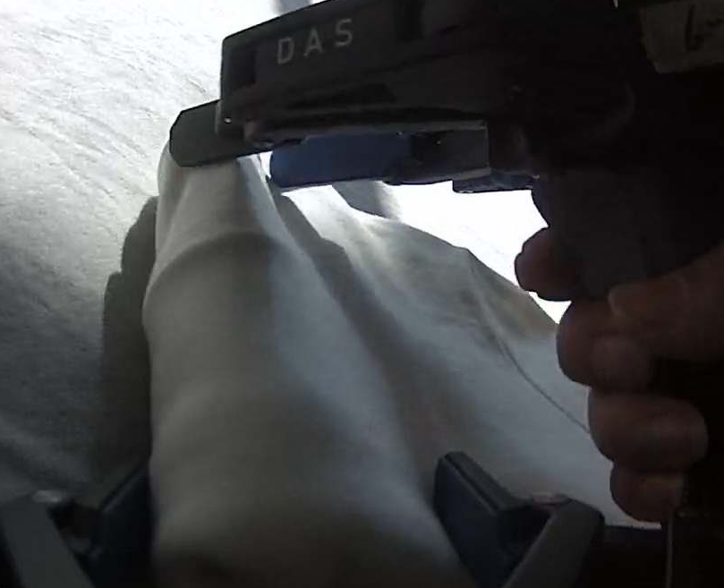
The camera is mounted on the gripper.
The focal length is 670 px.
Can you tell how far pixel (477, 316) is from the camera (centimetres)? It's about 23.3 centimetres away.
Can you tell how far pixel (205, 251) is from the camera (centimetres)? It's about 14.9 centimetres away.
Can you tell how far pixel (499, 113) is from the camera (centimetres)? It's about 11.7 centimetres away.
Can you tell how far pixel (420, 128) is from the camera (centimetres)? It's about 13.5 centimetres away.
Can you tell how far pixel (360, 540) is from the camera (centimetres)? It's about 11.2 centimetres away.
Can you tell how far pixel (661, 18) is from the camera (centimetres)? It's about 9.6 centimetres away.
